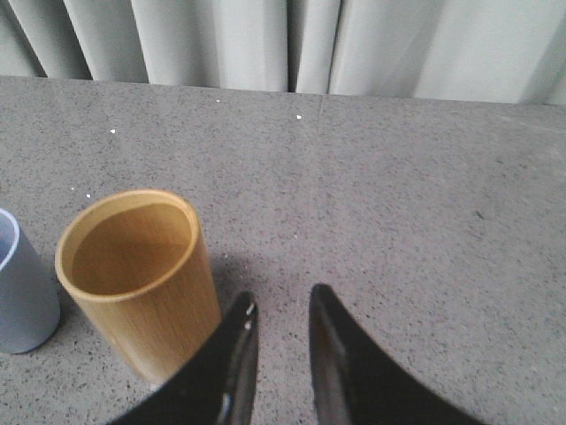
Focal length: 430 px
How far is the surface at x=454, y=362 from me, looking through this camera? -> The depth at the surface at x=454, y=362 is 33.2 cm.
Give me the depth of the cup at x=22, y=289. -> The distance between the lens and the cup at x=22, y=289 is 29.3 cm.
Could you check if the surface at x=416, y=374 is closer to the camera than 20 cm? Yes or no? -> No.
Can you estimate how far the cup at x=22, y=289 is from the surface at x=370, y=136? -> The distance of the surface at x=370, y=136 from the cup at x=22, y=289 is about 37.5 cm.
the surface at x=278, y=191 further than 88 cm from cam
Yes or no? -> No.
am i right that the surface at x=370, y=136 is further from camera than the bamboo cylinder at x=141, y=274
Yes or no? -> Yes.
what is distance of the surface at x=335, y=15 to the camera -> In camera coordinates, the surface at x=335, y=15 has a depth of 49.1 cm.
